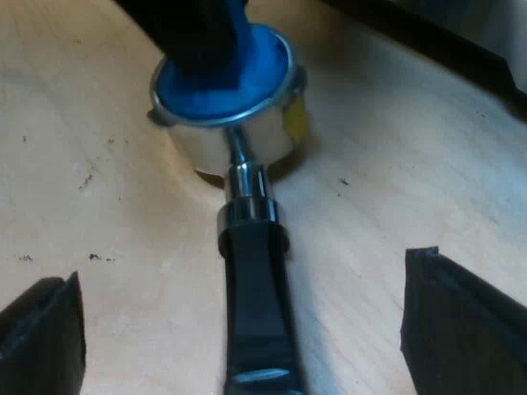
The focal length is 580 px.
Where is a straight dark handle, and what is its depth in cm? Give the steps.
Location: (263, 365)
Opposite edges: (227, 309), (291, 307)
Size in the image = √((291 - 227)² + (309 - 307)²) = 64 px
Physical size ≈ 2.1 cm
Depth = focal length · physical size / size in the image = 580 · 2.1 / 64 = 19.0 cm
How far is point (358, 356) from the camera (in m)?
0.201
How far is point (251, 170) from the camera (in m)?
0.220
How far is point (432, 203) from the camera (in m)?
0.234
